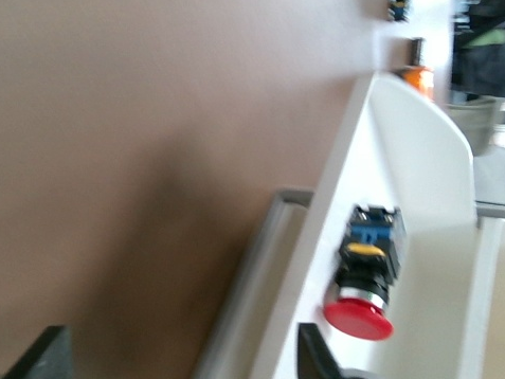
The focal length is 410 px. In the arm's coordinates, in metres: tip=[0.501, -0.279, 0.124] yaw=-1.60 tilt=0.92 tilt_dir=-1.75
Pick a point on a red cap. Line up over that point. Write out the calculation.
Red cap: pixel (357, 318)
Spot straight below the gripper: (17, 258)
Offset right in the image ≈ 0.112 m
Offset up in the image ≈ -0.035 m
Image right, in the arm's axes = (cos(yaw), sin(yaw)) = (cos(-1.60), sin(-1.60)) = (-0.029, -1.000)
Image up, in the arm's axes = (-sin(yaw), cos(yaw)) = (1.000, -0.029)
Move = offset right · image right + offset up · image up = 0.112 · (-0.029, -1.000) + (-0.035) · (1.000, -0.029) = (-0.038, -0.111) m
Goal = tip + move = (0.501, -0.279) + (-0.038, -0.111) = (0.463, -0.390) m
Distance to move = √((-0.038)² + (-0.111)²) = 0.117 m
Lined up before the move (within 0.02 m)? 0.117 ≥ 0.02, so no
